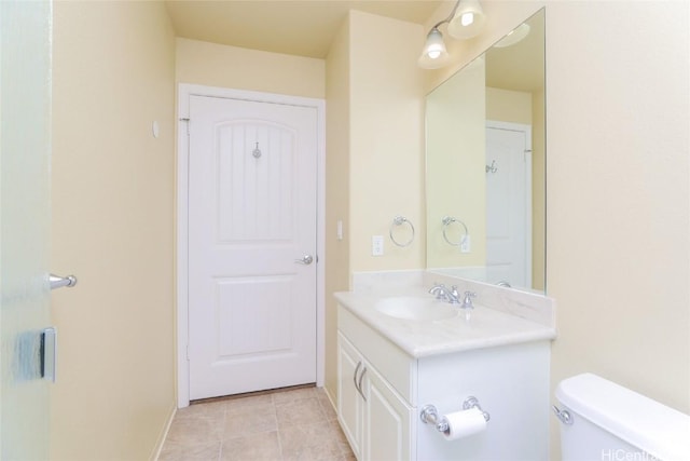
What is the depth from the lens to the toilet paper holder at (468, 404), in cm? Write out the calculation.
Edges: (422, 422), (485, 411)
Physical size across the line of sight ≈ 19.7 cm
Apparent size = √((485 - 422)² + (422 - 411)²) = 64 px
Focal length ≈ 310 px
Depth = focal length × physical size / apparent size = 310 × 19.7 / 64 = 95.4 cm
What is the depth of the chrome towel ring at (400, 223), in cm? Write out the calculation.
Edges: (402, 216), (402, 247)
Physical size across the line of sight ≈ 18.3 cm
Apparent size = 247 - 216 = 31 px
Depth = focal length × physical size / apparent size = 310 × 18.3 / 31 = 183.0 cm
